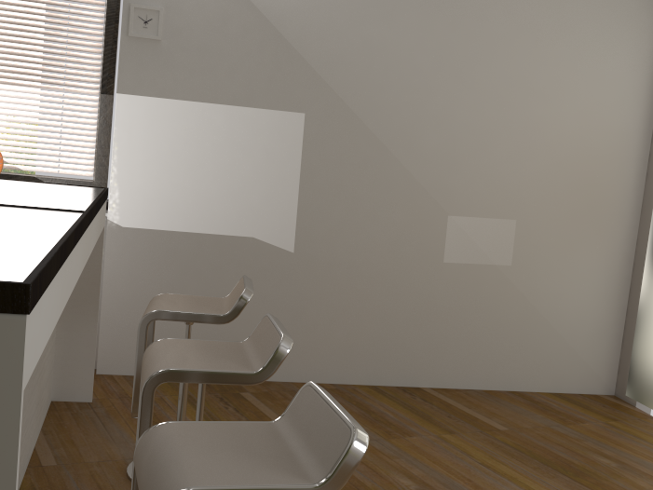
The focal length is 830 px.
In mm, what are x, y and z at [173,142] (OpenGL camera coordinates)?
(-887, 592, -4801)

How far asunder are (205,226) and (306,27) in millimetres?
1318

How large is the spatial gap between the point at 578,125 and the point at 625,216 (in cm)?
70

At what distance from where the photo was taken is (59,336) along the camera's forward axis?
4.27 metres

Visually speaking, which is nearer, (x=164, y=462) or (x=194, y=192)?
(x=164, y=462)

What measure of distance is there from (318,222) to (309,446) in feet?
10.8

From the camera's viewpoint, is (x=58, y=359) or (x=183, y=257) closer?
(x=58, y=359)

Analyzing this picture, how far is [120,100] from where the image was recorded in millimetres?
4709

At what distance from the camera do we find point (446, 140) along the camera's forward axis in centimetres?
515

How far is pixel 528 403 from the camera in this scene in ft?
17.0

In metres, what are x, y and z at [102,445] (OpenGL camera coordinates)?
(-1.02, -0.91, -3.75)

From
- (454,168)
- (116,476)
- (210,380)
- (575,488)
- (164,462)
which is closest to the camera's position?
(164,462)

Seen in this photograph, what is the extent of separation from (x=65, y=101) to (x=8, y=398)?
3827mm

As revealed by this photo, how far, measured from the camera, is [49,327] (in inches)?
71.7

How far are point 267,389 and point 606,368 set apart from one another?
7.70 ft

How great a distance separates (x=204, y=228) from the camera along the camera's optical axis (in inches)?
193

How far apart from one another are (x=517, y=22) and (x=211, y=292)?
2519 mm

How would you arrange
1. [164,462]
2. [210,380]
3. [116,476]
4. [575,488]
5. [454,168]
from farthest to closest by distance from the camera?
[454,168] → [575,488] → [116,476] → [210,380] → [164,462]

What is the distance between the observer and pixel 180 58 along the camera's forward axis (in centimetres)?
475

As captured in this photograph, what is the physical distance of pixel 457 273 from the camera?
5275 millimetres

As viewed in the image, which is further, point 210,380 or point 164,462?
point 210,380

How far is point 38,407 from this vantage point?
3.70 meters

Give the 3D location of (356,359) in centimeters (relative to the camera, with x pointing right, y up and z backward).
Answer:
(19, -72, -520)
